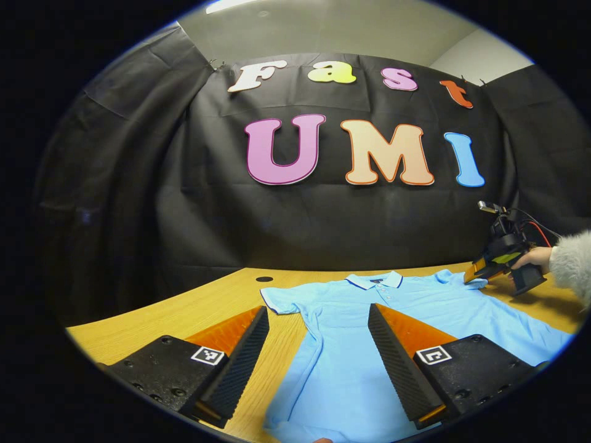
1. What's the depth of the spot at pixel (412, 122) in this frame?
(1) 32.6 centimetres
(2) 10.4 centimetres
(3) 57.9 centimetres
(4) 18.4 centimetres
(3)
2. Which is farther away in this picture, the spot at pixel (383, 223) or the spot at pixel (316, 288)?
(1) the spot at pixel (383, 223)
(2) the spot at pixel (316, 288)
(1)
3. Which is closer to the camera if you compare the spot at pixel (465, 315) and the spot at pixel (398, 184)?
(1) the spot at pixel (465, 315)
(2) the spot at pixel (398, 184)
(1)
